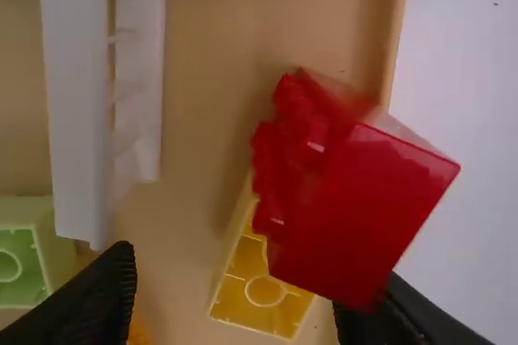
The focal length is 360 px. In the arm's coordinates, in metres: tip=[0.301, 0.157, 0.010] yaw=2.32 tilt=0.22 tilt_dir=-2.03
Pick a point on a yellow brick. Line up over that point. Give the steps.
Yellow brick: at (264, 295)
Spot straight below the gripper: (236, 225)
Error right in the image ≈ 0.009 m
Error up in the image ≈ -0.027 m
Image right, in the arm's axes = (cos(yaw), sin(yaw)) = (cos(2.32), sin(2.32)) = (-0.681, 0.732)
Image up, in the arm's axes = (-sin(yaw), cos(yaw)) = (-0.732, -0.681)
Move = error right * image right + error up * image up = 0.009 * (-0.681, 0.732) + (-0.027) * (-0.732, -0.681) = (0.014, 0.025) m
New position = tip + move = (0.301, 0.157) + (0.014, 0.025) = (0.315, 0.182) m
Distance to move = sqrt(0.014^2 + 0.025^2) = 0.029 m
Lined up to begin with (within 0.02 m)? 0.029 >= 0.02, so no
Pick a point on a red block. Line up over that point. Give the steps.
Red block: at (361, 211)
Spot straight below the gripper: (236, 225)
Error right in the image ≈ 0.024 m
Error up in the image ≈ 0.028 m
Image right, in the arm's axes = (cos(yaw), sin(yaw)) = (cos(2.32), sin(2.32)) = (-0.681, 0.732)
Image up, in the arm's axes = (-sin(yaw), cos(yaw)) = (-0.732, -0.681)
Move = error right * image right + error up * image up = 0.024 * (-0.681, 0.732) + 0.028 * (-0.732, -0.681) = (-0.037, -0.002) m
New position = tip + move = (0.301, 0.157) + (-0.037, -0.002) = (0.264, 0.155) m
Distance to move = sqrt((-0.037)^2 + (-0.002)^2) = 0.037 m
Lined up to begin with (within 0.02 m)? 0.037 >= 0.02, so no
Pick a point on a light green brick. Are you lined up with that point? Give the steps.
Light green brick: at (6, 252)
Spot straight below the gripper: (236, 225)
Error right in the image ≈ -0.075 m
Error up in the image ≈ -0.011 m
Image right, in the arm's axes = (cos(yaw), sin(yaw)) = (cos(2.32), sin(2.32)) = (-0.681, 0.732)
Image up, in the arm's axes = (-sin(yaw), cos(yaw)) = (-0.732, -0.681)
Move = error right * image right + error up * image up = -0.075 * (-0.681, 0.732) + (-0.011) * (-0.732, -0.681) = (0.059, -0.047) m
New position = tip + move = (0.301, 0.157) + (0.059, -0.047) = (0.360, 0.110) m
Distance to move = sqrt(0.059^2 + (-0.047)^2) = 0.075 m
Lined up (within 0.02 m)? 0.075 >= 0.02, so no
